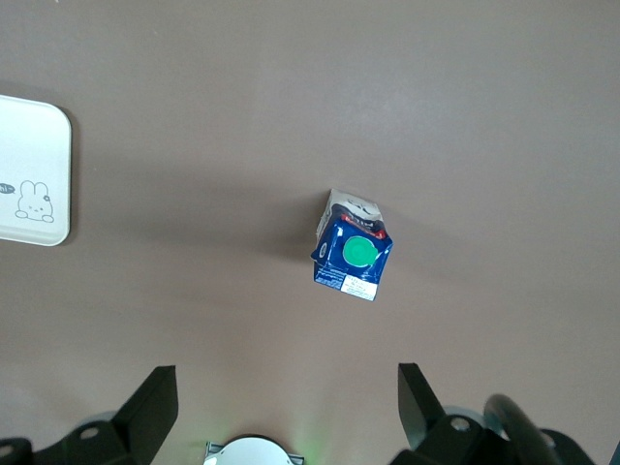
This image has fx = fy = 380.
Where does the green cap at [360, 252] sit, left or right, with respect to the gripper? right
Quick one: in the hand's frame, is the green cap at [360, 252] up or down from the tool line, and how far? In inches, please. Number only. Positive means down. -0.5
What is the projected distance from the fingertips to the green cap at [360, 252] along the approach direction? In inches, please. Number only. 9.3
